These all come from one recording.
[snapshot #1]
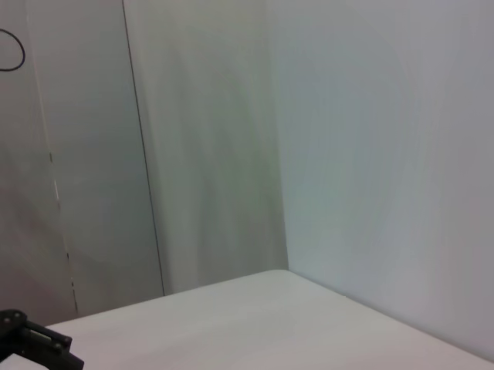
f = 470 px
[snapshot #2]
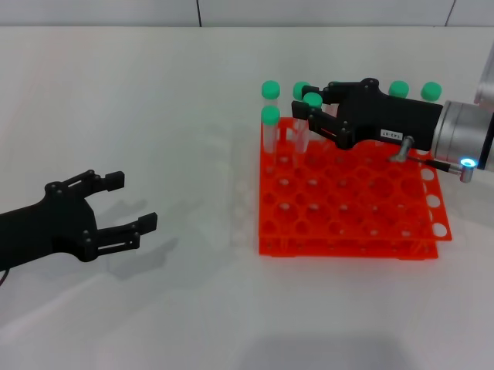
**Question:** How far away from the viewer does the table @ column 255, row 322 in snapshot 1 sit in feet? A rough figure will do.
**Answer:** 2 ft

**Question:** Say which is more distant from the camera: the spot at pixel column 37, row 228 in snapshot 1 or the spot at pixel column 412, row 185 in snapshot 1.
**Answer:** the spot at pixel column 37, row 228 in snapshot 1

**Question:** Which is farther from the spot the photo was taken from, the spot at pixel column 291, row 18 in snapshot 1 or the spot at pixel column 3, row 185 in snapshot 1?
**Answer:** the spot at pixel column 3, row 185 in snapshot 1

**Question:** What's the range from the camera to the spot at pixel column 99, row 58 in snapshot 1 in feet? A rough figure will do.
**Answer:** 6 ft

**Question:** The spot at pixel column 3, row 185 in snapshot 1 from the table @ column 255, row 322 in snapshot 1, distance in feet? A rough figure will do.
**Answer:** 5 ft

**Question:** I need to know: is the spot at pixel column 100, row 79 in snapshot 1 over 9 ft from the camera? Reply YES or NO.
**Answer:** NO

